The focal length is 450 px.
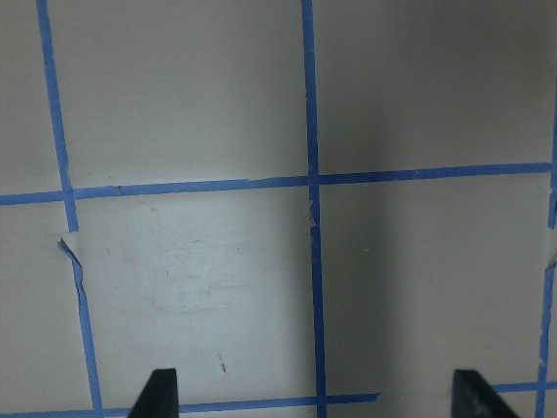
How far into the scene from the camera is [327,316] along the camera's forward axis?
1.531 feet

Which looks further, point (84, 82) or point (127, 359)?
point (127, 359)

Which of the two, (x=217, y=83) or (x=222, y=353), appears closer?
(x=217, y=83)

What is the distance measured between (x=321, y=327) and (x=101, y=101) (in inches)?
12.25

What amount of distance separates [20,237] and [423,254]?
1.323 feet

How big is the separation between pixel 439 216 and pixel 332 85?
0.552 feet

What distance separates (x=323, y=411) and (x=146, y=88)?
14.97 inches

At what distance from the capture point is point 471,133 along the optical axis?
0.439m

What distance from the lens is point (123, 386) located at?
1.558 ft

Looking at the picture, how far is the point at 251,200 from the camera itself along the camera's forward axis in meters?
0.444

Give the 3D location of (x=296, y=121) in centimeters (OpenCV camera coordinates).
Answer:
(1.8, -8.3, 43.1)

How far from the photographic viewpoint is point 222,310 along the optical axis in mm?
463

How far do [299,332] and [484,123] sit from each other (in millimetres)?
279

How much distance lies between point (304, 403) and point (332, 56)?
0.359 m

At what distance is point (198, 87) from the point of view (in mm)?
423

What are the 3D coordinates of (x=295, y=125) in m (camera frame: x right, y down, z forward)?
(0.016, -0.080, 0.432)

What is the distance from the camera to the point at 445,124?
0.436 meters

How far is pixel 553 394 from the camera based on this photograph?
1.610 feet

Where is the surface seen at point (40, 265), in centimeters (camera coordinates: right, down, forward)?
(-23.9, 5.7, 44.9)

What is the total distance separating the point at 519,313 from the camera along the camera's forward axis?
1.552 feet

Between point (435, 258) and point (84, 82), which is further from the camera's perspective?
point (435, 258)
